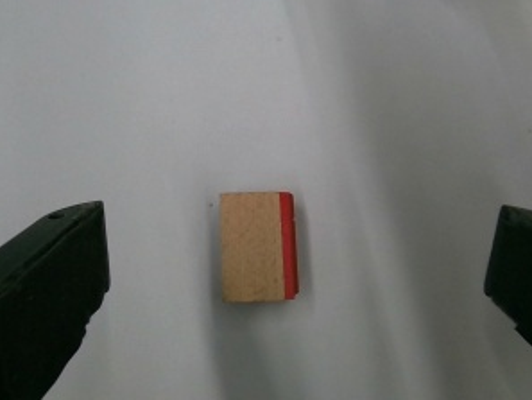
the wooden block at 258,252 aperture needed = 2.4 cm.
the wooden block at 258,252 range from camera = 12.8 cm.
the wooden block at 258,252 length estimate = 3.5 cm.
